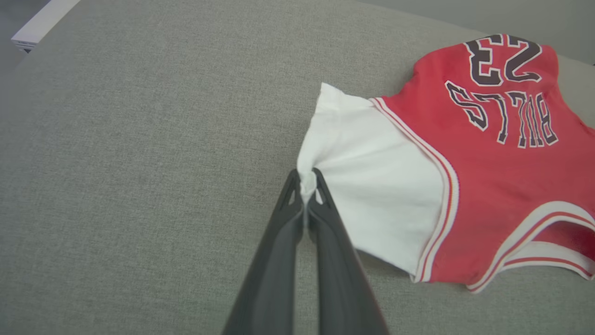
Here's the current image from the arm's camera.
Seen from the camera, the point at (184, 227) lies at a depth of 7 inches.
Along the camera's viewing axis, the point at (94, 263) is 7 inches out.
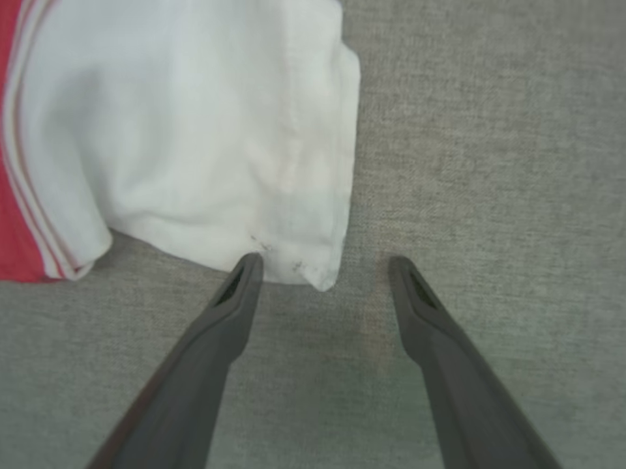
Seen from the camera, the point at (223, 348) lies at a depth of 3 inches.
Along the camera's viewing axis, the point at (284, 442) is 4 inches out.
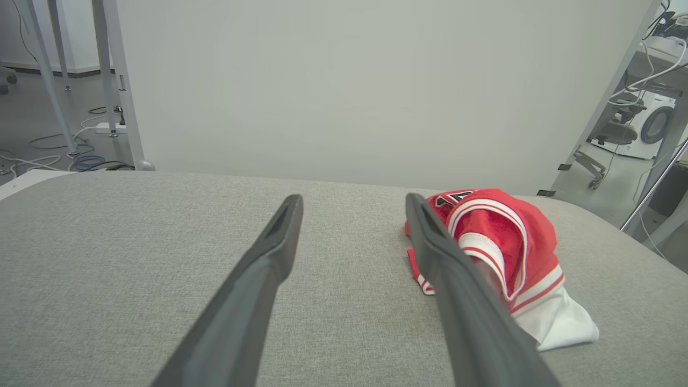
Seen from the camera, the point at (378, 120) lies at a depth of 26 inches.
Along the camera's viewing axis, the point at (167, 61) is 22 inches out.
